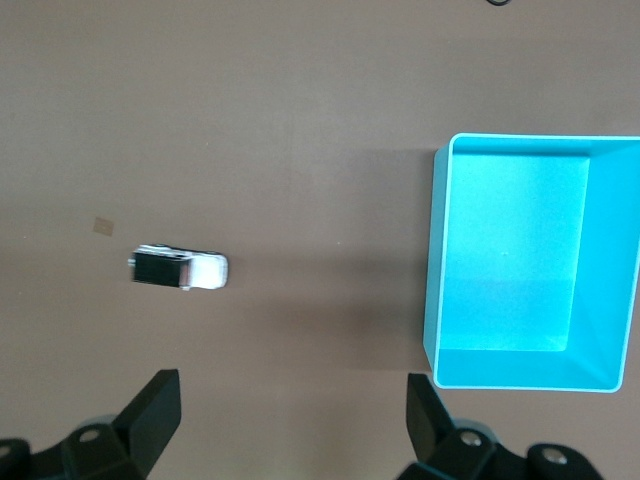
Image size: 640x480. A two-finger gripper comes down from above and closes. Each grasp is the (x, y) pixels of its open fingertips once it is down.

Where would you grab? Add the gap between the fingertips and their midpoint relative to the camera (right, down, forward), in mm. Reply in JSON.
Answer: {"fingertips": [[171, 288], [178, 246]], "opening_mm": 61, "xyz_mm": [-204, 36, 534]}

